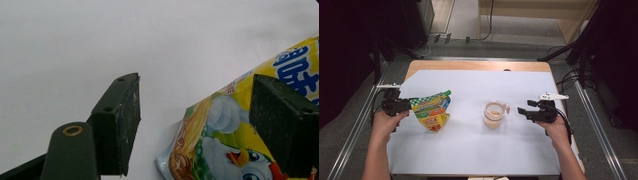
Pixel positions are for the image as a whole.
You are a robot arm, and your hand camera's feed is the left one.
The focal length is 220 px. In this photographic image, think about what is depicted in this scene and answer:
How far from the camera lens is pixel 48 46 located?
19.7 cm

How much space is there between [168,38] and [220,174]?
0.170 m

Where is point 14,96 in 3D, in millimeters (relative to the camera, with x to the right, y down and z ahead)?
(-105, 5, 169)

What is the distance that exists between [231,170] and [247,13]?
0.308 metres

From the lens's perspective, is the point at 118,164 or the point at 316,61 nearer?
the point at 118,164

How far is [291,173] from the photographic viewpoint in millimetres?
72

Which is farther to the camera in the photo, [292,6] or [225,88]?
[292,6]

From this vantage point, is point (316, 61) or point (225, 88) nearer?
point (316, 61)

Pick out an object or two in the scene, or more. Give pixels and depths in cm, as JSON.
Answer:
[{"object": "pouch", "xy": [234, 164], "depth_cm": 13.2}]

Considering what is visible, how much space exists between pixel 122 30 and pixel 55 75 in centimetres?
8.6

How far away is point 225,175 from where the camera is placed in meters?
0.136

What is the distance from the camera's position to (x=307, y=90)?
115 mm

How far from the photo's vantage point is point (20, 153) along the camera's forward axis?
15.4 centimetres

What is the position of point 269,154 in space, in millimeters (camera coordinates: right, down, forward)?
(61, 36, 121)

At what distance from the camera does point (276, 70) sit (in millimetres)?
130

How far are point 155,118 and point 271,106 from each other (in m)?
0.136

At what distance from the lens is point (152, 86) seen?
22.2cm

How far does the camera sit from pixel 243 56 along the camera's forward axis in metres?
0.306
